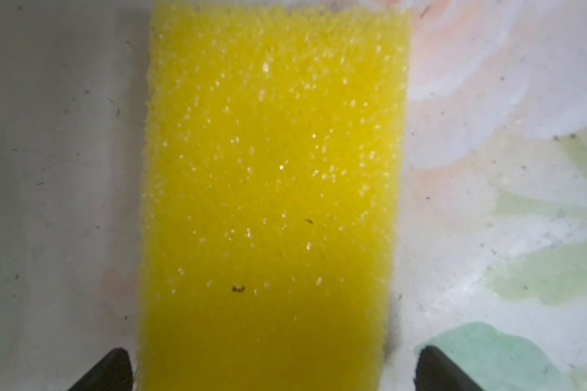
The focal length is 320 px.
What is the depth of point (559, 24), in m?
0.097
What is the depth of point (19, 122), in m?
0.109
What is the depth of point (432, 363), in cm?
8.7
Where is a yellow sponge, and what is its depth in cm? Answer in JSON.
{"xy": [273, 152], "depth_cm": 10.2}
